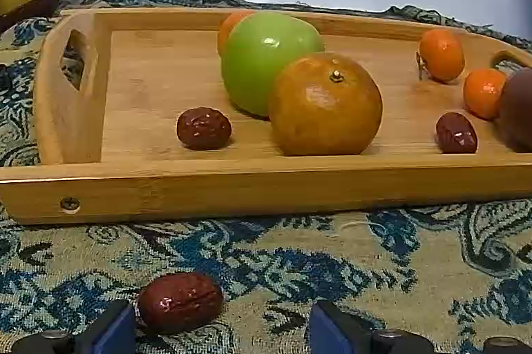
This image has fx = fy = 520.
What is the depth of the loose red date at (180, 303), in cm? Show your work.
True size ≈ 2.0 cm
Opposite edges: (175, 273), (185, 331)
Size in the image = √((185 − 175)² + (331 − 273)²) = 59 px
Distance = focal length × true size / size in the image = 520 × 2.0 / 59 = 17.6 cm
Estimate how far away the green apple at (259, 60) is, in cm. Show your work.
True size ≈ 5.8 cm
Opposite edges: (229, 96), (296, 18)
Size in the image = √((296 − 229)² + (96 − 18)²) = 103 px
Distance = focal length × true size / size in the image = 520 × 5.8 / 103 = 29.3 cm
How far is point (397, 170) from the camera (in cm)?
22.4
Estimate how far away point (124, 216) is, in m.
0.214
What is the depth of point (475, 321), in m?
0.189
